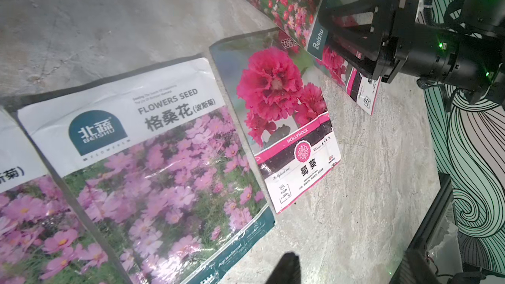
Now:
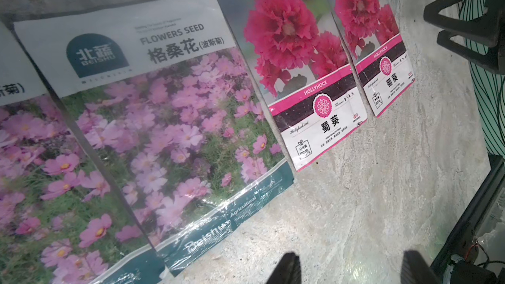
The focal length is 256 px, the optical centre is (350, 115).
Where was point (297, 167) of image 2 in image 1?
[278, 209]
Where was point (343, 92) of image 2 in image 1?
[321, 137]
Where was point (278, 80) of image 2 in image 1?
[264, 131]
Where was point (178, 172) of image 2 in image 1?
[172, 233]
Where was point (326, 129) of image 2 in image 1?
[304, 172]
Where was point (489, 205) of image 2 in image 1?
[438, 220]
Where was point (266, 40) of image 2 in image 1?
[256, 95]
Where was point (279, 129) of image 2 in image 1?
[263, 176]
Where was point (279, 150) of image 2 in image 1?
[262, 196]
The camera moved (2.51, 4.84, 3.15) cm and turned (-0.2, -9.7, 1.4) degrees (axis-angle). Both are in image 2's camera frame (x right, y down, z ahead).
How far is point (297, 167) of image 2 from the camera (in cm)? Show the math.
In image 1: (278, 209)
Lens distortion: small, but non-square pixels can throw off triangulation
Depth ≈ 25.7 cm
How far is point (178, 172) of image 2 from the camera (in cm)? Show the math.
In image 1: (172, 233)
Lens distortion: small, but non-square pixels can throw off triangulation
Depth ≈ 18.8 cm
